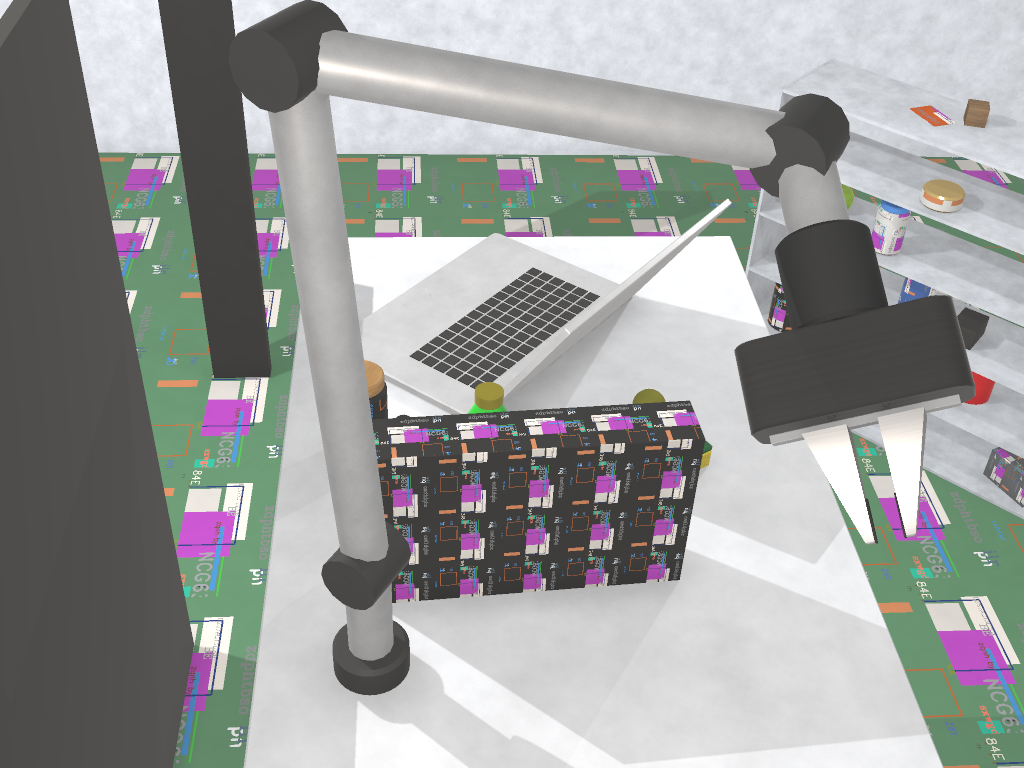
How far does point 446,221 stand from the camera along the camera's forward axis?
3524mm

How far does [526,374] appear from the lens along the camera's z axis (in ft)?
4.284

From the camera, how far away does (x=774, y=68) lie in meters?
3.739

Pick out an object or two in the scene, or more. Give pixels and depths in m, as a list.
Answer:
- box (539,497): 1.126 m

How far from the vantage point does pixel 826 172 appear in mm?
803

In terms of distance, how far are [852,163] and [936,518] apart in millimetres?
796

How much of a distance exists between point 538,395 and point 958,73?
288.7cm

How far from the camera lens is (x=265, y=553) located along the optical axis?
8.069 feet

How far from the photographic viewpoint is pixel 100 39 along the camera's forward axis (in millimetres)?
3548

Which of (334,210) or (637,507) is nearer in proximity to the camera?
(334,210)

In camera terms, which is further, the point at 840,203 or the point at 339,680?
the point at 339,680

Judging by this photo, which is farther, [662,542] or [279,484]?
[279,484]

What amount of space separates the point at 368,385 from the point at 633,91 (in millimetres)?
572

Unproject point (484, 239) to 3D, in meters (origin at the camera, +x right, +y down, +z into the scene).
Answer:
(-0.039, -0.207, 1.712)

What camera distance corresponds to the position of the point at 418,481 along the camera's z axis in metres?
1.092

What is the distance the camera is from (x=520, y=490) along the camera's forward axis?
1117mm

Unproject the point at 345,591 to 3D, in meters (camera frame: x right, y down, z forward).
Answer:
(-0.143, 0.178, 1.026)

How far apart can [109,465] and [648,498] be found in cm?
86.5
